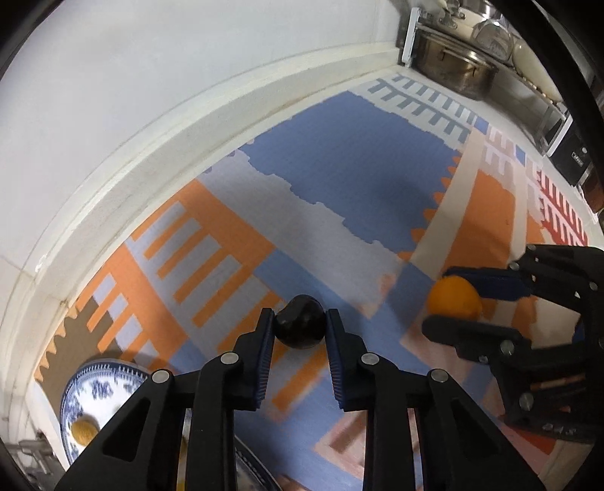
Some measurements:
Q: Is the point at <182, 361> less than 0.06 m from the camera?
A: no
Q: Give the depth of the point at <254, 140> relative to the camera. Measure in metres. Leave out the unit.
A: 0.208
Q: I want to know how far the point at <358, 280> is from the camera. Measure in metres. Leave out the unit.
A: 0.147
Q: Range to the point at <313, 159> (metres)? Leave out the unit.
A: 0.196
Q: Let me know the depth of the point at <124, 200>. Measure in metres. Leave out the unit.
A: 0.159
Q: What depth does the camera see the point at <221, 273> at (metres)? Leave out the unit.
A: 0.152
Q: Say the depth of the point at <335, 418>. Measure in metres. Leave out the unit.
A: 0.111
